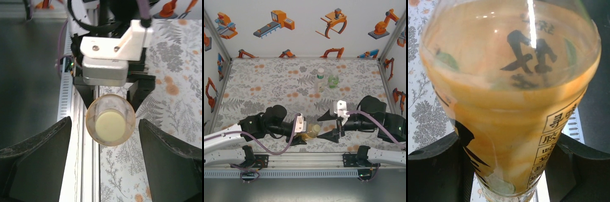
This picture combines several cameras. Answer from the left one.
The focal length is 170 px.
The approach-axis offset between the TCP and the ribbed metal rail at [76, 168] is 0.069 m.
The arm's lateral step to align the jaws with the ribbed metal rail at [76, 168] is 0.082 m left.
